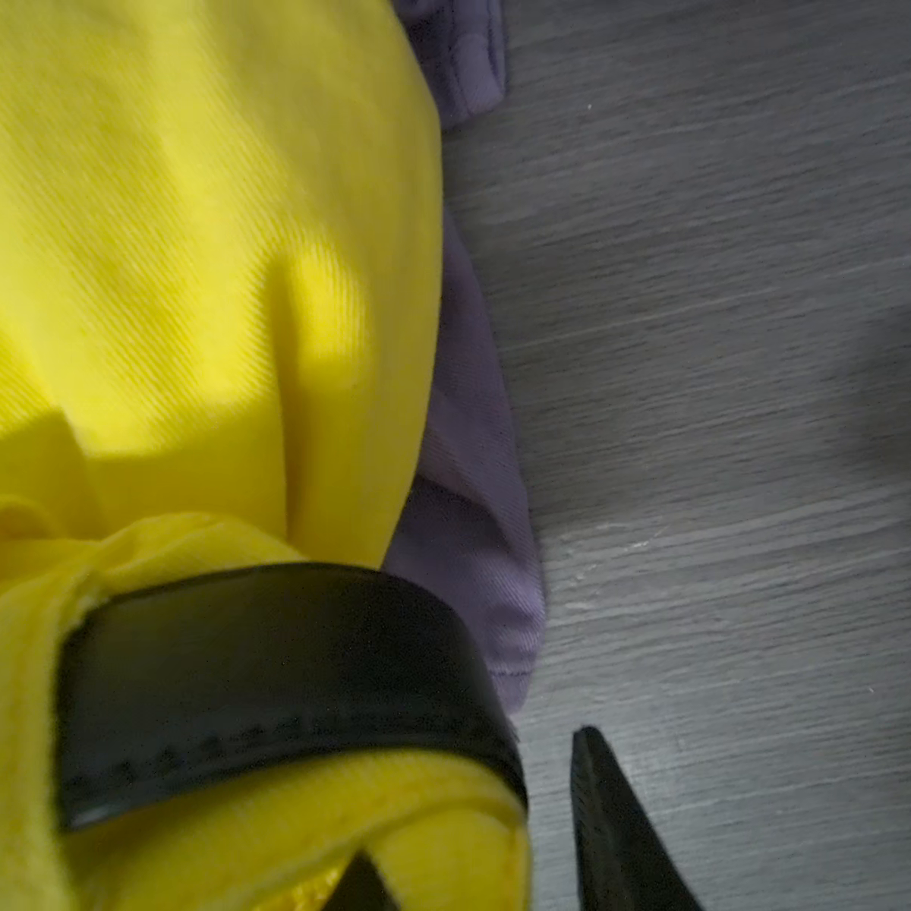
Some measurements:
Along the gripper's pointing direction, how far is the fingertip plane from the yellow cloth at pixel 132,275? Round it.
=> 0.03 m
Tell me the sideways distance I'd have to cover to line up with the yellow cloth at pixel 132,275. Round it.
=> left by 0.07 m
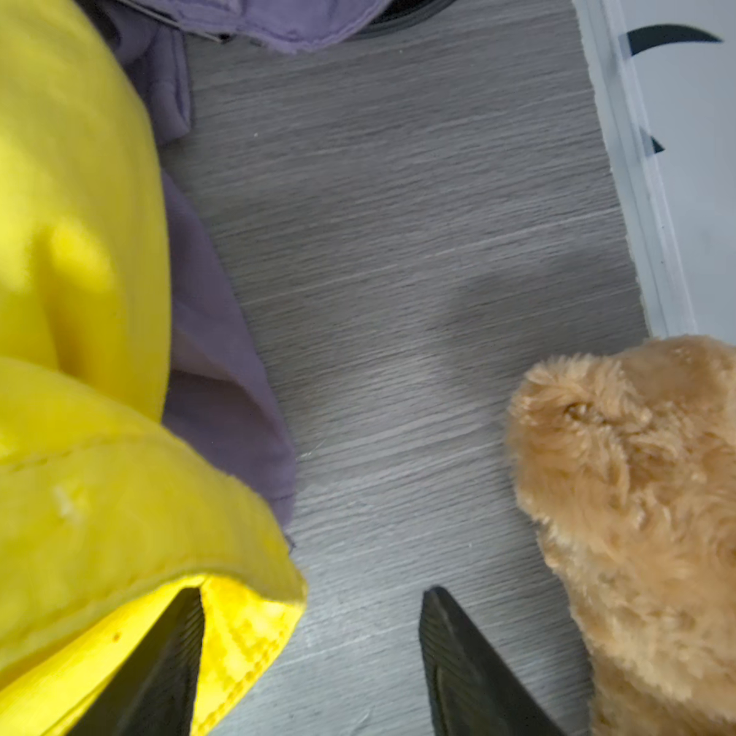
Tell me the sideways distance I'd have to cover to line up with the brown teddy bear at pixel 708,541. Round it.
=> right by 0.11 m
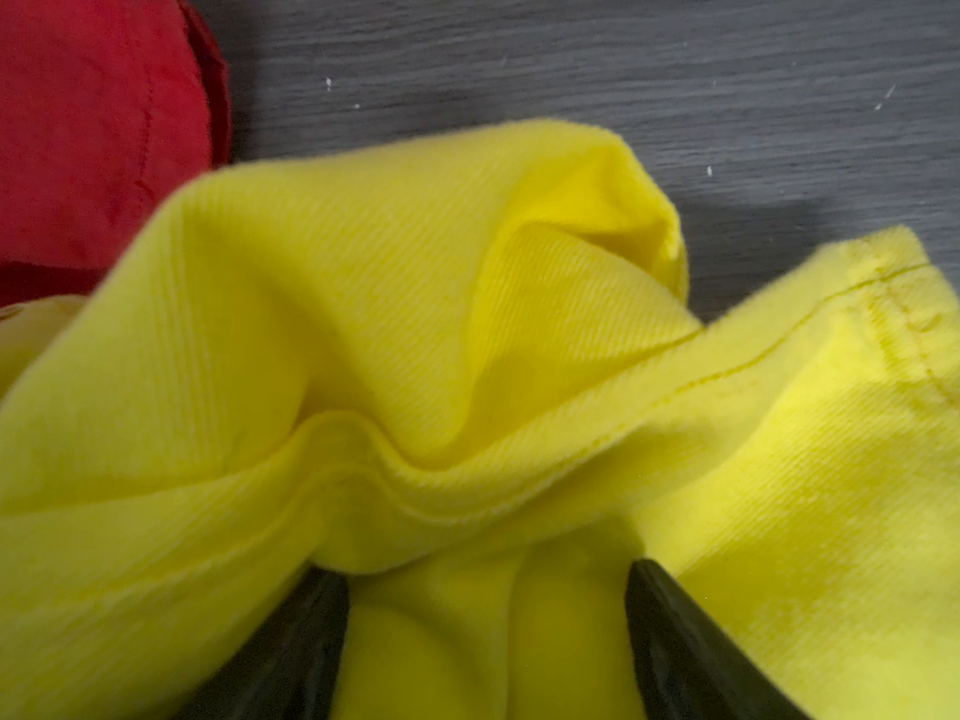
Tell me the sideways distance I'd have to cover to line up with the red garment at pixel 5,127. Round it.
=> left by 0.11 m
